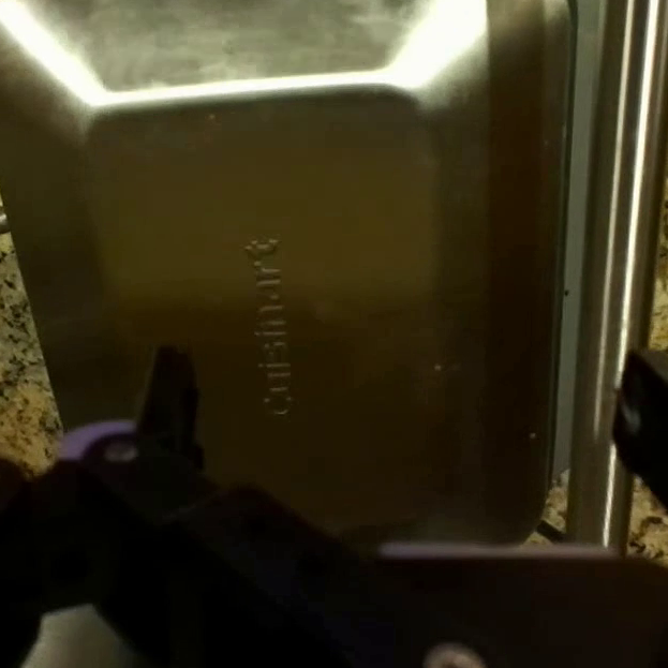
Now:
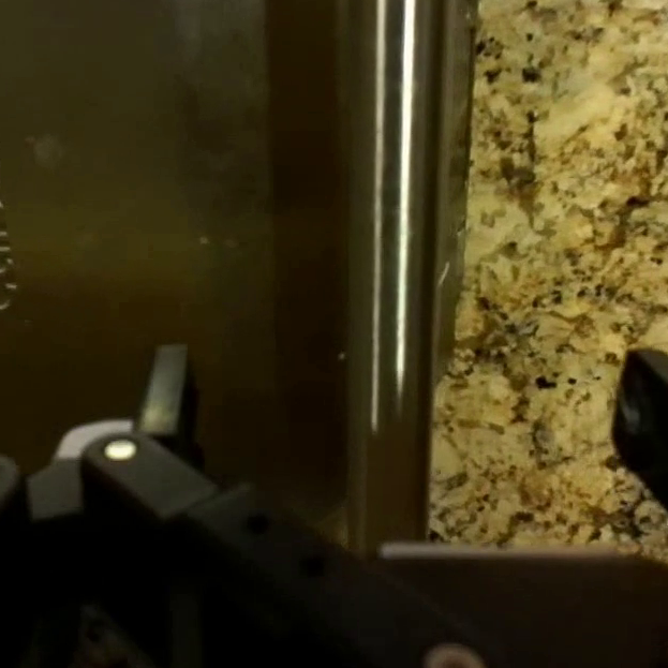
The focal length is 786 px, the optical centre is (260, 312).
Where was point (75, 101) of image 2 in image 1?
[346, 278]
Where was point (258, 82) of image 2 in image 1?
[483, 260]
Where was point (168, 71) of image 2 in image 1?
[417, 256]
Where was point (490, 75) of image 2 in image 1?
hidden
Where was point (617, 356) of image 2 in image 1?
out of view
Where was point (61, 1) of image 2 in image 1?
[341, 214]
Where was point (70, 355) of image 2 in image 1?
[330, 444]
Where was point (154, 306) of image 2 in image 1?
[396, 411]
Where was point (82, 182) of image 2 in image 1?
[347, 330]
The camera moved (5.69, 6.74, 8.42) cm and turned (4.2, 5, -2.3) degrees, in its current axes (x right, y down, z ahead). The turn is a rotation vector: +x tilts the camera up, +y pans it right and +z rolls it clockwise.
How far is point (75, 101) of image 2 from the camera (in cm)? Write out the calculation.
In image 1: (346, 278)
Lens distortion: small
Without the rotation = (346, 278) rotated by (-4.2, -5, 2.3) degrees = (277, 338)
Disparity in y = 338 - 101 = 237 px
Pixels from centre = 338 - 312 = 26 px
Depth = (focal length * move down - pixels from centre * move ahead) / disparity = (786 * 6.74 - 26 * 8.42) / 237 = (5297.64 - 218.92) / 237 = 5078.72 / 237 = 21.4 cm
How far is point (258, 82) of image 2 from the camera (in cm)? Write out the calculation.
In image 1: (483, 260)
Lens distortion: small
Without the rotation = (483, 260) rotated by (-4.2, -5, 2.3) degrees = (411, 326)
Disparity in y = 326 - 82 = 244 px
Pixels from centre = 326 - 312 = 14 px
Depth = (focal length * move down - pixels from centre * move ahead) / disparity = (786 * 6.74 - 14 * 8.42) / 244 = (5297.64 - 117.88) / 244 = 5179.76 / 244 = 21.2 cm
